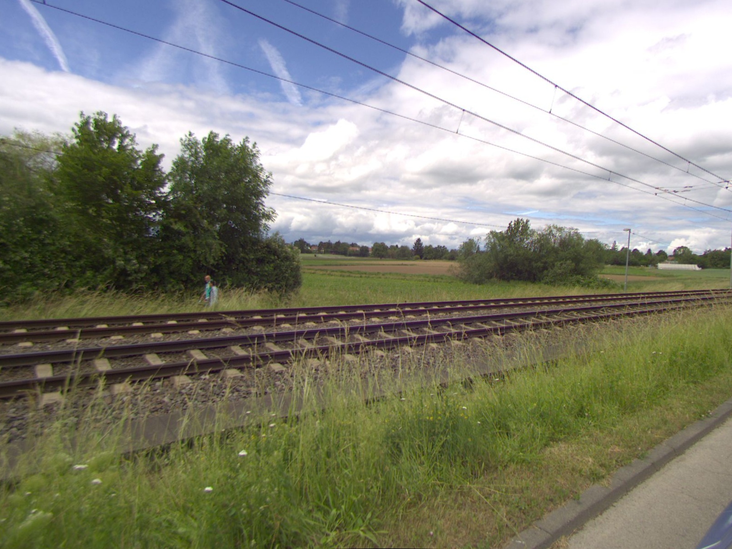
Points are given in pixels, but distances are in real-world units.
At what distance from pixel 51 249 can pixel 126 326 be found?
9.26 metres

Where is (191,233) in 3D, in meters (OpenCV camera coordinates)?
(-7.20, -1.66, 19.18)

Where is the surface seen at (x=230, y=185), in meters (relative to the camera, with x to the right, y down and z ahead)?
(-6.31, -4.01, 21.54)

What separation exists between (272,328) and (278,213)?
12664 millimetres

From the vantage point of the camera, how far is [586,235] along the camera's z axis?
6605cm

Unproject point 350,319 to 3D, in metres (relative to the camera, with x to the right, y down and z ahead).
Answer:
(-0.38, 1.09, 11.44)

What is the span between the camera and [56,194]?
18.5 m

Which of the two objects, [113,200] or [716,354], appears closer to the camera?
[716,354]

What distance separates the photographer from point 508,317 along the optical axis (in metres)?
12.8

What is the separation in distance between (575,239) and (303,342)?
63855 millimetres

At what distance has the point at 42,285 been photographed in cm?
1636

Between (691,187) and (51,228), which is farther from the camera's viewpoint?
(691,187)

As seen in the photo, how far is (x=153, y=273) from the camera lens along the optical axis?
18.9m

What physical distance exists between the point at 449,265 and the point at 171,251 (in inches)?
2243

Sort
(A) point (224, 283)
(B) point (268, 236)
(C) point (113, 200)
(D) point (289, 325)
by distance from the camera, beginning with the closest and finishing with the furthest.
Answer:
(D) point (289, 325)
(C) point (113, 200)
(A) point (224, 283)
(B) point (268, 236)

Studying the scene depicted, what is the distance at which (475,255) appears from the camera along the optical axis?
224 feet

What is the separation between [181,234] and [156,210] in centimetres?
183

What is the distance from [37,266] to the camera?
53.5 ft

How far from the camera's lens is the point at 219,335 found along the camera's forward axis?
8.50 metres

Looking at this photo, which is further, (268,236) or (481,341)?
(268,236)

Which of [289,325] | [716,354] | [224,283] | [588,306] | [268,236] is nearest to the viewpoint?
[716,354]

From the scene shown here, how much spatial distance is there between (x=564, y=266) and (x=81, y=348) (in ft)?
209

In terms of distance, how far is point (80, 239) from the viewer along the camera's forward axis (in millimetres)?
16947
